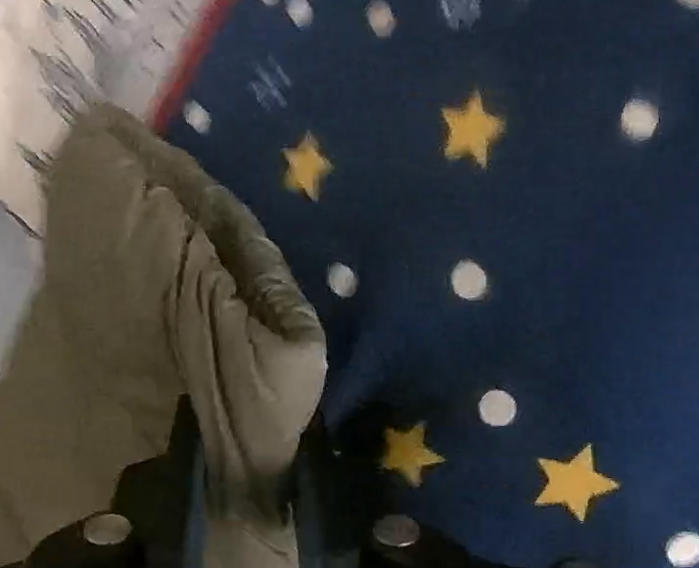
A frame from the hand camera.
Q1. If you measured straight from the spot at pixel (446, 460) to the spot at pixel (316, 182) with a ruler, what would you get?
A) 122 millimetres
B) 357 millimetres
C) 209 millimetres
D) 71 millimetres
A1. D) 71 millimetres

Q2. Along the viewing direction, how far away is the spot at pixel (316, 182)?
A) 270 millimetres
B) 145 millimetres
A2. B) 145 millimetres

Q3. The spot at pixel (169, 58) is less than 400 millimetres from camera, true?
A) No
B) Yes
A3. B) Yes

Q4. For this image, determine the depth of the spot at pixel (430, 379).
A) 49 millimetres
B) 78 millimetres
C) 197 millimetres
D) 124 millimetres
A4. D) 124 millimetres

Q5. Is the spot at pixel (588, 538) nearer to the camera than the spot at pixel (393, 203), or the other way round?
A) the spot at pixel (588, 538)
B) the spot at pixel (393, 203)
A5. A) the spot at pixel (588, 538)

Q6. Give me the range from the camera to the spot at pixel (446, 460).
A) 1150 millimetres
B) 119 millimetres
C) 254 millimetres
D) 541 millimetres
A6. B) 119 millimetres

Q7. Tell me the distance between the spot at pixel (430, 379) and the spot at pixel (393, 203).
A) 39 millimetres
B) 59 millimetres
A7. A) 39 millimetres

